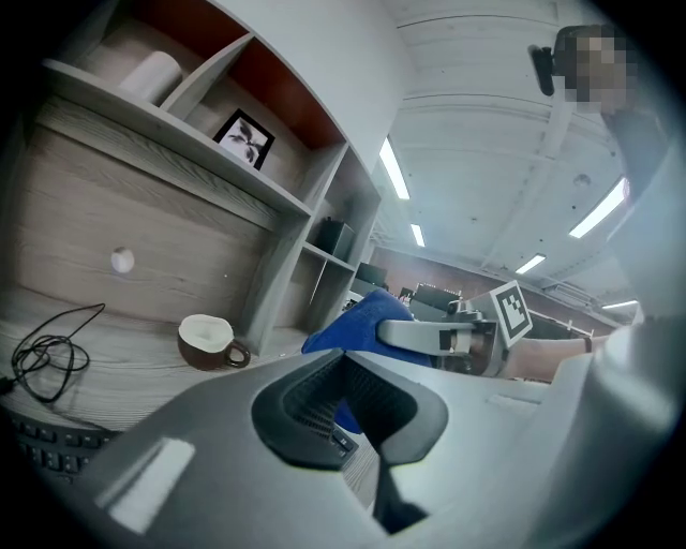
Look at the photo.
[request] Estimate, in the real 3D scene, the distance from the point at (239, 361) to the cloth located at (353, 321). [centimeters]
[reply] Close to 23.2 cm.
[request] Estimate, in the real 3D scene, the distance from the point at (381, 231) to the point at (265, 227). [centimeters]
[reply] Close to 516.5 cm.
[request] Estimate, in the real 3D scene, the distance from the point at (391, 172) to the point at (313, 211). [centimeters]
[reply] Close to 215.4 cm.
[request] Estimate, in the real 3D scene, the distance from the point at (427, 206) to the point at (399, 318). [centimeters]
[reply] Close to 362.4 cm.
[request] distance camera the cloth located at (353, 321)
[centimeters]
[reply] Looks like 16.9 cm.
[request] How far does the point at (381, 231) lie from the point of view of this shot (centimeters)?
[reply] Somewhere near 515.8 cm.
